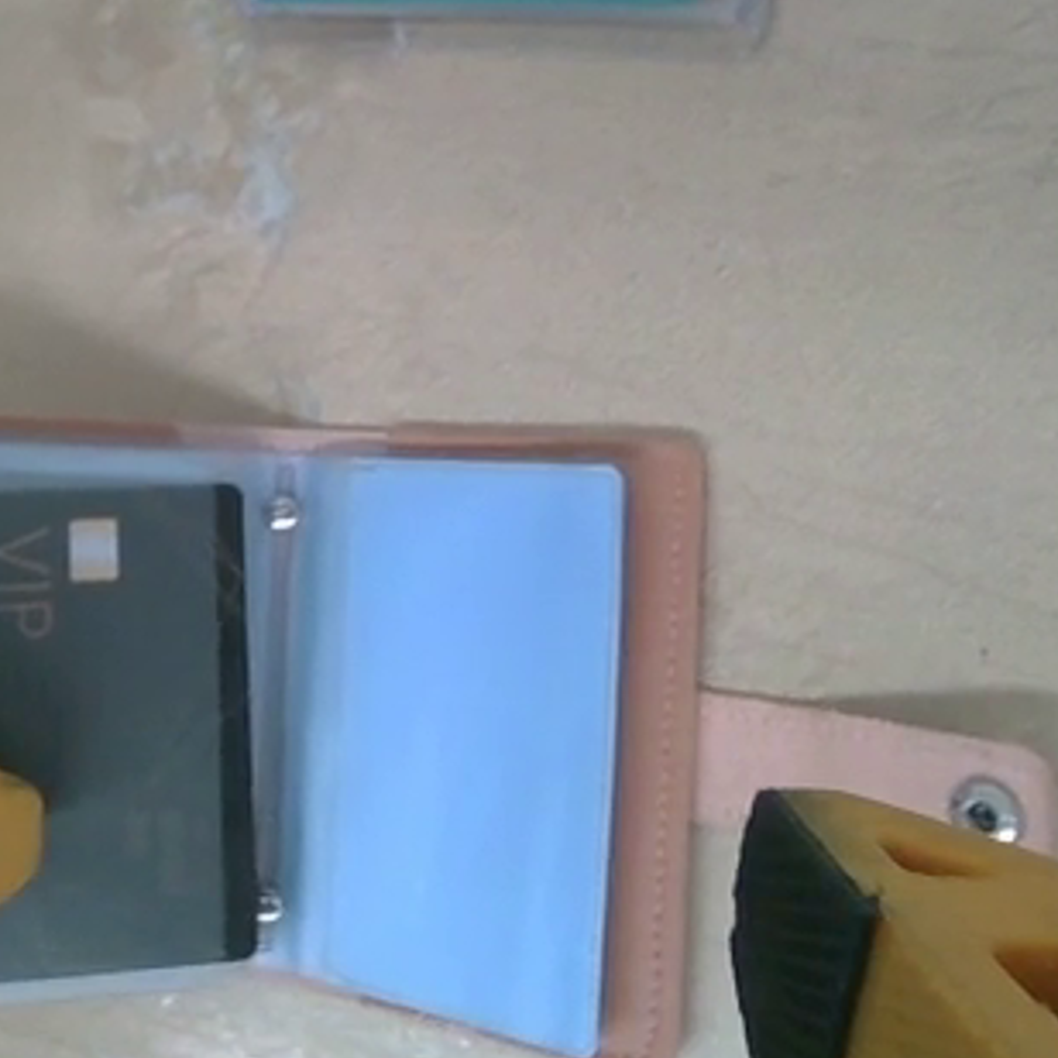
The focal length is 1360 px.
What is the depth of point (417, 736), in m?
0.240
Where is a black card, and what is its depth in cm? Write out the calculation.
Pixel: (97, 599)
Edge pixels: (91, 491), (109, 971)
Span in pixels = sqrt((109 - 91)^2 + (971 - 491)^2) = 480 px
Real span: about 8.4 cm
Distance = focal length * real span / span in pixels = 1360 * 8.4 / 480 = 23.8 cm
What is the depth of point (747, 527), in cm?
22.9
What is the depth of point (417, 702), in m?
0.241
